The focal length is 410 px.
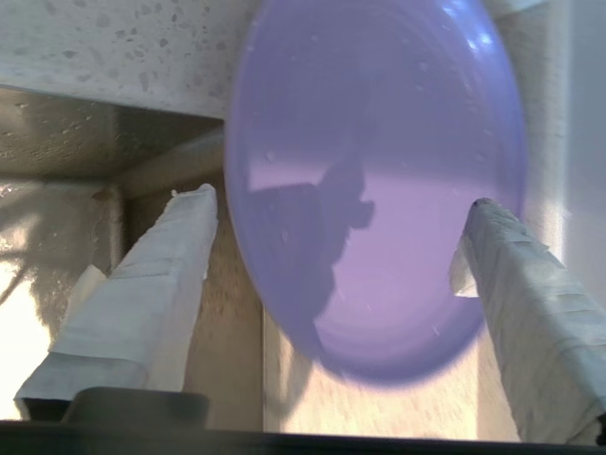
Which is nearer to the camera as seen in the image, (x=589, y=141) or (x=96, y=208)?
(x=589, y=141)

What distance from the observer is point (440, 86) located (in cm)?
22.1

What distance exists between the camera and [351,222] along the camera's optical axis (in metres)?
0.19

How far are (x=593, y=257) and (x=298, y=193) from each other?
0.20m

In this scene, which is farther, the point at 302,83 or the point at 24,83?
the point at 302,83

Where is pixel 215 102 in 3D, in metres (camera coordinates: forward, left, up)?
(0.167, 0.036, 0.052)

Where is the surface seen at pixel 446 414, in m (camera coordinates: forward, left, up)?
(0.256, -0.092, -0.119)

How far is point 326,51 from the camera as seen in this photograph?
0.570 feet

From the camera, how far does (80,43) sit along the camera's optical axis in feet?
0.45

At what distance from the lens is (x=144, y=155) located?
0.25 metres

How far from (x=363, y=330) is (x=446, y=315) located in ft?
0.18

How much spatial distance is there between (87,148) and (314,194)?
0.13 metres

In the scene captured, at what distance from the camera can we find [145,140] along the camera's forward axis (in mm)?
208

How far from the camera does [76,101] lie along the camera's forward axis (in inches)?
5.56

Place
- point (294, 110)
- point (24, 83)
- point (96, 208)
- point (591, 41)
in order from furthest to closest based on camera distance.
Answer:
1. point (96, 208)
2. point (591, 41)
3. point (294, 110)
4. point (24, 83)

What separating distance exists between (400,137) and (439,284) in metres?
0.08

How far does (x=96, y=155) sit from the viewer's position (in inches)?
9.49

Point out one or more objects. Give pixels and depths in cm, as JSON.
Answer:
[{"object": "lilac plate", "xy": [376, 189], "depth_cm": 20.2}]
